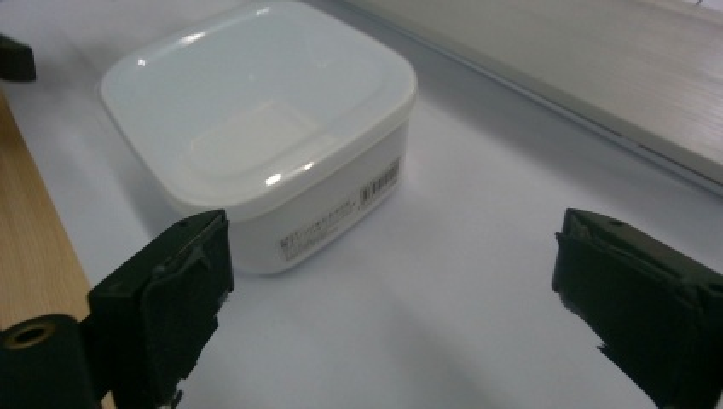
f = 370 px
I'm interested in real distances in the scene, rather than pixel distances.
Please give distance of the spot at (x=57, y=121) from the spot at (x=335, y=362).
0.253 m.
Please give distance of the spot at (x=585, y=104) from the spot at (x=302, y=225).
0.176 m.
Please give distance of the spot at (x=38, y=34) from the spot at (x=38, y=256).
0.249 m.
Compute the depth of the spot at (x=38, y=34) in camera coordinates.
0.325 m.
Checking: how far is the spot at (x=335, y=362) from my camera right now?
0.152 m.
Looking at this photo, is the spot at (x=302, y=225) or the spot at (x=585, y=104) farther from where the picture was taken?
The spot at (x=585, y=104).
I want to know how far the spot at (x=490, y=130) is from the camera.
0.224 m.
